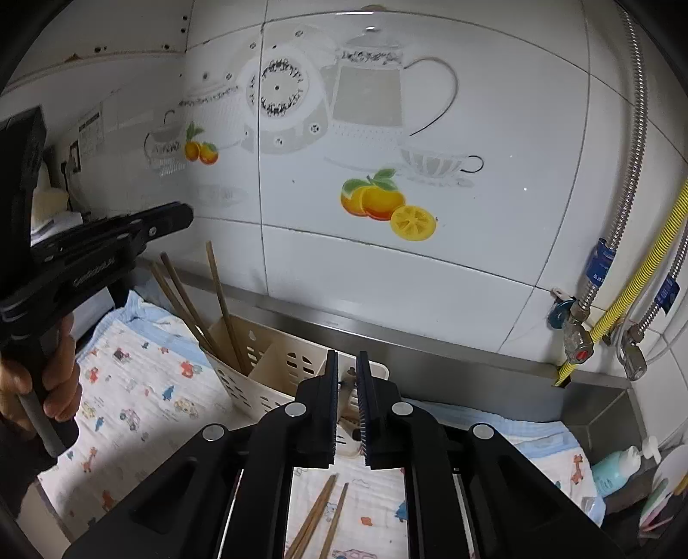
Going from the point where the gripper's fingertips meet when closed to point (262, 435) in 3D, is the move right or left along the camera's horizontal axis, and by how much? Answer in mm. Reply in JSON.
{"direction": "left", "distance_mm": 24}

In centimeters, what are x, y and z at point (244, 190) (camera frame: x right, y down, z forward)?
(-11.9, -12.2, 28.5)

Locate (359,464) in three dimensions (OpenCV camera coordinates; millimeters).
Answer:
(21, 220, 287)

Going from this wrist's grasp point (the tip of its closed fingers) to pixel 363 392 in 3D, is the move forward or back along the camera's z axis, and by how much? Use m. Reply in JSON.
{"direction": "back", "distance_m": 0.037}

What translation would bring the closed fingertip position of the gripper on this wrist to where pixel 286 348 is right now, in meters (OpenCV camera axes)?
(-0.065, 0.026, 0.157)

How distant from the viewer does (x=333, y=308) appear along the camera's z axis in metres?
0.348

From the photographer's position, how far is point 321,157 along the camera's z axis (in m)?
0.239

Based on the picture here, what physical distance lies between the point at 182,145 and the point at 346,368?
1.161 ft

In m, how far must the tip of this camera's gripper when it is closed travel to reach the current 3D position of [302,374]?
0.192

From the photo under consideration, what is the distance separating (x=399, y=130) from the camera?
0.666 ft

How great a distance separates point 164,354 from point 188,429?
16.3 centimetres

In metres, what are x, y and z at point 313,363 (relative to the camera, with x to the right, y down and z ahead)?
(-0.033, 0.078, 0.283)

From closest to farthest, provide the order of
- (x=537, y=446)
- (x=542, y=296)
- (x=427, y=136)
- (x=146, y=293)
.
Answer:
(x=427, y=136) < (x=542, y=296) < (x=537, y=446) < (x=146, y=293)

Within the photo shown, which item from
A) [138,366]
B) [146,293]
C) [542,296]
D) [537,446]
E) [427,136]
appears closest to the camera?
[427,136]

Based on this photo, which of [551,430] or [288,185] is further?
[551,430]

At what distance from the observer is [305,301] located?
1.169 ft

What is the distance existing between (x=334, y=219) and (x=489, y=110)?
0.195 metres

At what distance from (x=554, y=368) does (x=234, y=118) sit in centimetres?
52.7

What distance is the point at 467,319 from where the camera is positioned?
0.963 feet

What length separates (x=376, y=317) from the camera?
0.333 metres

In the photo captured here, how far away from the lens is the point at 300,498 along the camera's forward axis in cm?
24.4

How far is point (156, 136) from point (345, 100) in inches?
11.47

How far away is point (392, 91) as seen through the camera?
0.182 m

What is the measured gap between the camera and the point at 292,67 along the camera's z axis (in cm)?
18.7

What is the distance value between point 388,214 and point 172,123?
319mm

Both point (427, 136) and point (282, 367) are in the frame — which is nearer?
point (427, 136)

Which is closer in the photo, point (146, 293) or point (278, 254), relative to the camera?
point (278, 254)
